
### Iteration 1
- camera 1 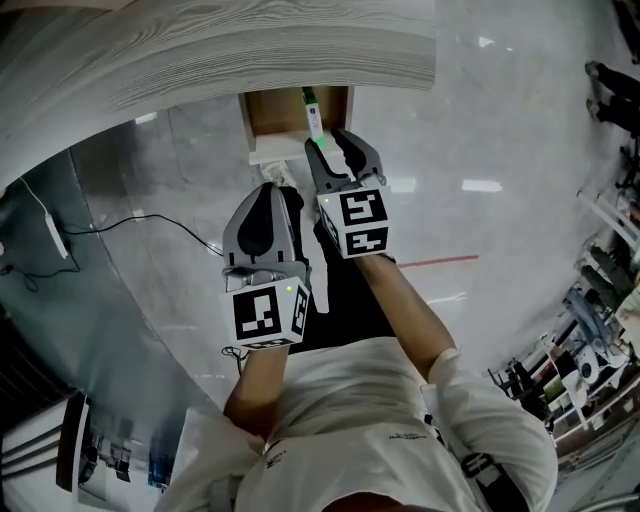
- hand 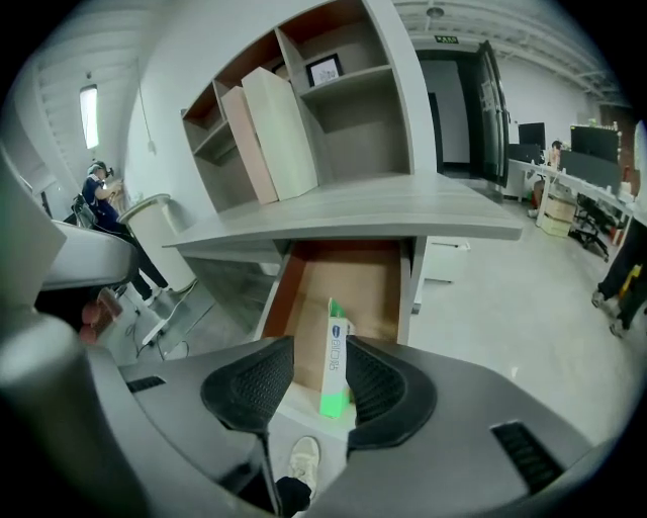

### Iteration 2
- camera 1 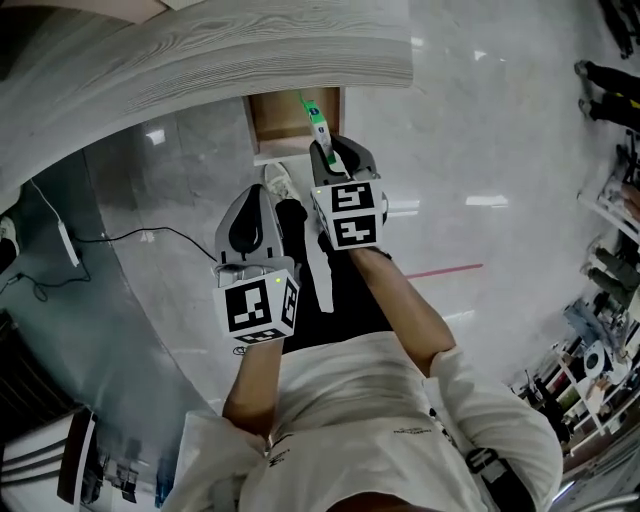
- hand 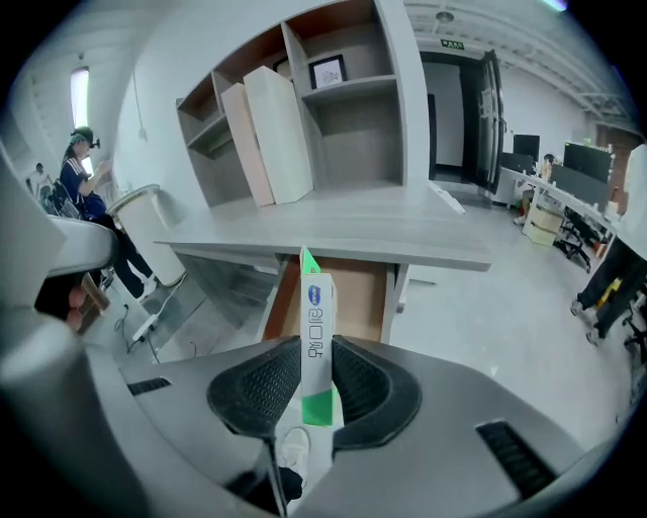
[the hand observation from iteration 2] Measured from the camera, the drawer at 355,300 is 0.261 metres away.
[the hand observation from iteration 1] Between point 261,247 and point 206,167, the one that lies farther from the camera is point 206,167.
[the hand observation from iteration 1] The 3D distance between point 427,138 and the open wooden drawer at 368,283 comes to 0.472 metres.
